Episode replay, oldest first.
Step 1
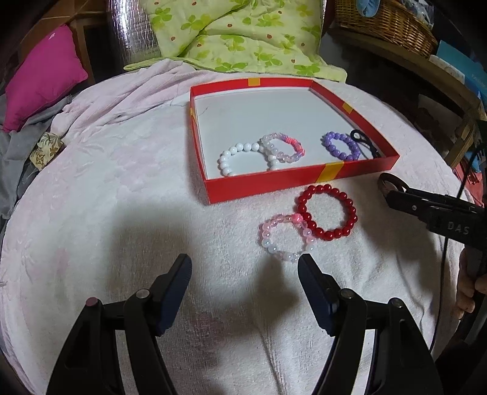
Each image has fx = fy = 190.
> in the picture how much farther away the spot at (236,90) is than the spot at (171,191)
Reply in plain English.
How much farther the spot at (236,90) is than the spot at (171,191) from the camera: 0.129 m.
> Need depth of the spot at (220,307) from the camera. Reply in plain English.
The spot at (220,307) is at a depth of 0.123 m.
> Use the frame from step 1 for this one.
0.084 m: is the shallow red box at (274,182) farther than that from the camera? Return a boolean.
True
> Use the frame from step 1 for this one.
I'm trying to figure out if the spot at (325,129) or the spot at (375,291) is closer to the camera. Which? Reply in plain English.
Between the spot at (325,129) and the spot at (375,291), the one that comes first in depth is the spot at (375,291).
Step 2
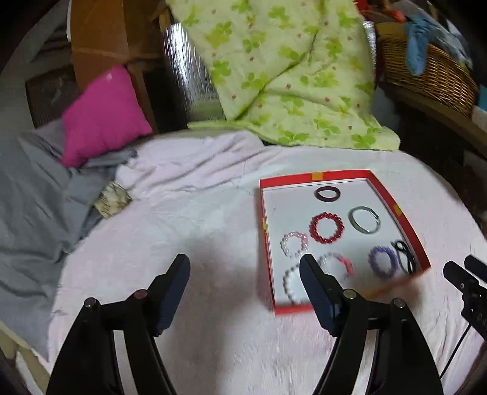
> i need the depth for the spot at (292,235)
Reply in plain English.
From the viewpoint of this photo, the spot at (292,235) is 0.297 m away.
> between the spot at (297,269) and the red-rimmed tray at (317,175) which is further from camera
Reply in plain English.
When the spot at (297,269) and the red-rimmed tray at (317,175) are compared by camera distance, the farther is the red-rimmed tray at (317,175).
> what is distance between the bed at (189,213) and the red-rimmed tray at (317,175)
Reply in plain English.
A straight line from the bed at (189,213) to the red-rimmed tray at (317,175) would be 0.286 m long.
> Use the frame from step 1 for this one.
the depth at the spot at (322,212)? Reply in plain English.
The spot at (322,212) is at a depth of 0.169 m.
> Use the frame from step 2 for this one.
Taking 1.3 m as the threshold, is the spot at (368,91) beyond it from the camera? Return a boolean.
False
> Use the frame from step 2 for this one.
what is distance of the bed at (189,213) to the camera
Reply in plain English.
From where the picture was taken, the bed at (189,213) is about 0.394 m away.
